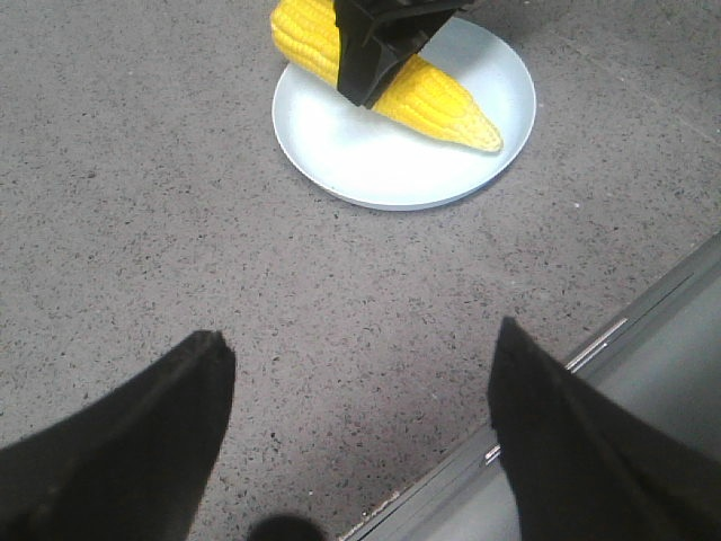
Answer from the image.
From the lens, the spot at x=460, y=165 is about 0.37 meters away.
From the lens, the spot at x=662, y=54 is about 0.42 meters away.
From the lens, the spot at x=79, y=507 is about 0.07 meters away.
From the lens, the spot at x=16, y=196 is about 0.40 meters away.
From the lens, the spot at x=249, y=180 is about 0.39 meters away.
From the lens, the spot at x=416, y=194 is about 0.36 meters away.
